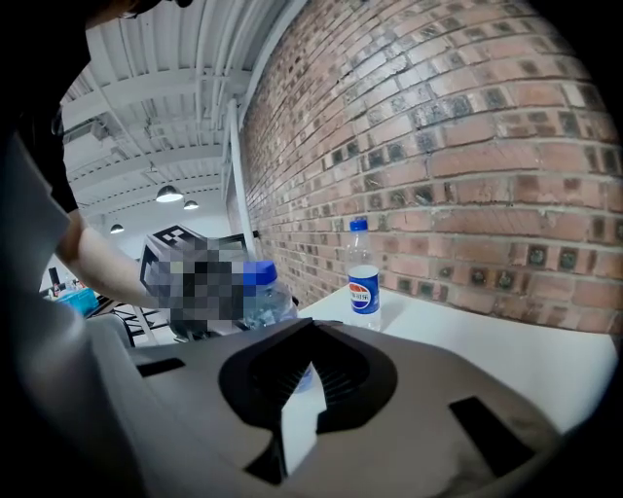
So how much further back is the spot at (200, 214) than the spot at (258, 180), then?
Around 3.02 metres.

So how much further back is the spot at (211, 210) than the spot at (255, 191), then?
Around 3.07 metres.

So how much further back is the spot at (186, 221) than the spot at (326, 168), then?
Around 3.56 metres.

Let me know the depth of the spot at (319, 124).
Around 0.49 metres.

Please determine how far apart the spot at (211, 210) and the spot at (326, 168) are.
Around 5.38 metres.

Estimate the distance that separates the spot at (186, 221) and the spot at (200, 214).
Around 0.53 metres.

